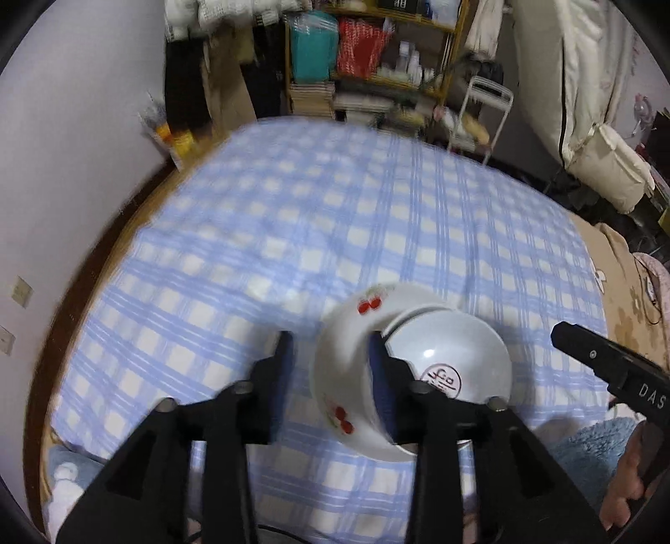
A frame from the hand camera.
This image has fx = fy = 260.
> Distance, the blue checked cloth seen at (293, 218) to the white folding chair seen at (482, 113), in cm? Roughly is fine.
Just about 115cm.
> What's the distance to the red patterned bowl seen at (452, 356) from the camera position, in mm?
Around 222mm.
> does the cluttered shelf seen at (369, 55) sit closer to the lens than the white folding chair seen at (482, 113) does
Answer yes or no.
Yes
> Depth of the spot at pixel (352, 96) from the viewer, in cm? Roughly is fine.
97cm or so.
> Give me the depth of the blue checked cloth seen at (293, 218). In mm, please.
Looks like 354mm.
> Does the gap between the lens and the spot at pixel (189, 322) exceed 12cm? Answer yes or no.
Yes
